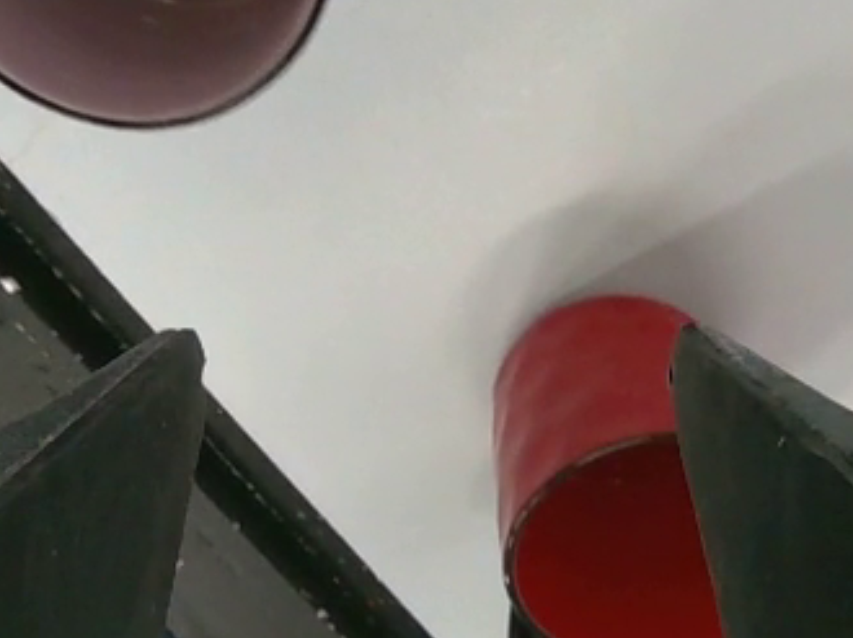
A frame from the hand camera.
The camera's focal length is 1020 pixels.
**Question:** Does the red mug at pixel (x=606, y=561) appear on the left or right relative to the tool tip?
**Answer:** Right

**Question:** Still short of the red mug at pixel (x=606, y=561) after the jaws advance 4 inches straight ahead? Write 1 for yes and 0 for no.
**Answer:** 0

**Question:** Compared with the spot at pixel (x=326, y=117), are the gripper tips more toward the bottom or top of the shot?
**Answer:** Bottom

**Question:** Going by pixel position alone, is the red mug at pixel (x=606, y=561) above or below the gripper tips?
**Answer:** Below

